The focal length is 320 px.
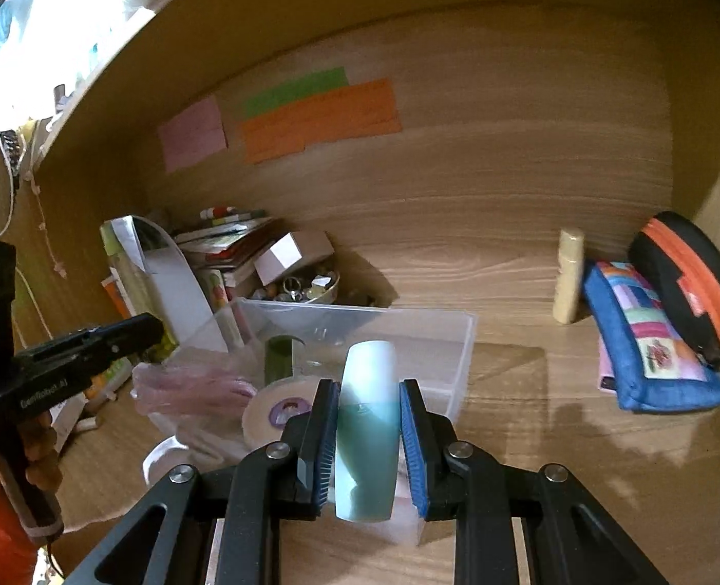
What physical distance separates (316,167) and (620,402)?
387 millimetres

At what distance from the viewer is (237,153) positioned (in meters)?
0.385

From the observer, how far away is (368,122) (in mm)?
315

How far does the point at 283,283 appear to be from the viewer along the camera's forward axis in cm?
37.4

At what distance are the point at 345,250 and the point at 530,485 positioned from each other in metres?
0.366

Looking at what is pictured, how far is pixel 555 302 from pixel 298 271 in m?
0.299

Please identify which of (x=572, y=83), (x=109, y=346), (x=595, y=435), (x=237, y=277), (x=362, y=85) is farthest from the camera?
(x=237, y=277)

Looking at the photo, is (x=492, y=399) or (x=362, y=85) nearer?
(x=492, y=399)

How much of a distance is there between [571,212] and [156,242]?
482 millimetres

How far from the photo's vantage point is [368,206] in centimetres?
36.6

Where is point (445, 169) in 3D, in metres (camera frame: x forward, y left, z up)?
(0.314, -0.090, 0.132)

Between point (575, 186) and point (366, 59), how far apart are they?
258 mm

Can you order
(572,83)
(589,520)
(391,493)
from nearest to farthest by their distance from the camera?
(589,520) → (391,493) → (572,83)

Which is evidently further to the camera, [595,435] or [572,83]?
[572,83]

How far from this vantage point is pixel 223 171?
40.6 centimetres

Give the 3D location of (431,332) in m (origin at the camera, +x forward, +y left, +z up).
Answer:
(0.257, -0.059, -0.033)

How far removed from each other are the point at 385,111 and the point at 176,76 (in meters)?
0.253

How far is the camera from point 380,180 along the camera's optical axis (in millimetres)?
345

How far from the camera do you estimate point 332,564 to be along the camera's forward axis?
0.145 metres

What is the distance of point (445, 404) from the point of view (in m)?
0.247

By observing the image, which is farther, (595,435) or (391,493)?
(595,435)

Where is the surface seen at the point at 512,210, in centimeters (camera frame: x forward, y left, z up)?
(30.8, -16.4, 9.1)

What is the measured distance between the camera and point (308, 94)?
315 mm
